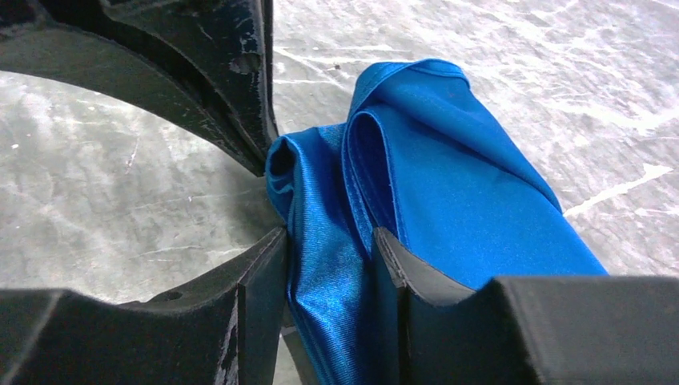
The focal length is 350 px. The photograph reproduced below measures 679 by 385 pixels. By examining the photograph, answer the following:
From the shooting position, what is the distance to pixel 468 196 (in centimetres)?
18.3

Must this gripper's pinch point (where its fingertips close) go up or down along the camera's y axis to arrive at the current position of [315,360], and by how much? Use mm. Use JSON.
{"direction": "down", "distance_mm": 46}

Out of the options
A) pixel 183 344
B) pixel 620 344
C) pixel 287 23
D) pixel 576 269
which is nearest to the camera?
pixel 620 344

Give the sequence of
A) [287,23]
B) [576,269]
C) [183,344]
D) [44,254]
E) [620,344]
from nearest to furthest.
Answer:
[620,344] < [183,344] < [44,254] < [576,269] < [287,23]

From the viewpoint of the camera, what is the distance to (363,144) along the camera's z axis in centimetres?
17.8

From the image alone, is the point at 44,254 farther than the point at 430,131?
No

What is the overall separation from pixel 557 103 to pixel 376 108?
13.7 centimetres

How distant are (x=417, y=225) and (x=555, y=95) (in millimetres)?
154

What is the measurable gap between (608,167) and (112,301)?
27.5 centimetres

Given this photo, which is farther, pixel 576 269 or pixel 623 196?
pixel 623 196

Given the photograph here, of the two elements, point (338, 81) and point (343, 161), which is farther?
point (338, 81)

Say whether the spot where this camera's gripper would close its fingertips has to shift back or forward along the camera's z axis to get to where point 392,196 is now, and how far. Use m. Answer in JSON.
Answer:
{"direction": "forward", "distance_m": 0.023}

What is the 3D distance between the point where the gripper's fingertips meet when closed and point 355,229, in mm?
12

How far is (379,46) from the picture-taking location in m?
0.24

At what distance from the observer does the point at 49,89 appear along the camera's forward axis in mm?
179

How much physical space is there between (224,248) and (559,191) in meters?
0.18

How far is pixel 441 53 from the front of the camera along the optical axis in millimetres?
243

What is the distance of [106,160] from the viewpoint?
16.5 cm

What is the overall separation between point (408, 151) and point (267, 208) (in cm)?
8.3

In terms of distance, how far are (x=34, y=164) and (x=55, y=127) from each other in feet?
0.07

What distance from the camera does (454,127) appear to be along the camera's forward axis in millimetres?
192

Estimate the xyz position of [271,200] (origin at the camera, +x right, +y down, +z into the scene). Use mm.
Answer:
(-34, 5, 158)

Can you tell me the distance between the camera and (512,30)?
0.27m

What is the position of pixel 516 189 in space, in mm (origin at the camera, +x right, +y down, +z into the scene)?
(91, -1, 185)

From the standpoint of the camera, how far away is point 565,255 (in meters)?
0.17

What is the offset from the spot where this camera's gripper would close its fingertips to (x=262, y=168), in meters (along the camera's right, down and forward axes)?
(-0.031, -0.028, 0.002)

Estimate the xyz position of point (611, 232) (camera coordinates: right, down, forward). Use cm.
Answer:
(14.8, 2.3, 19.1)
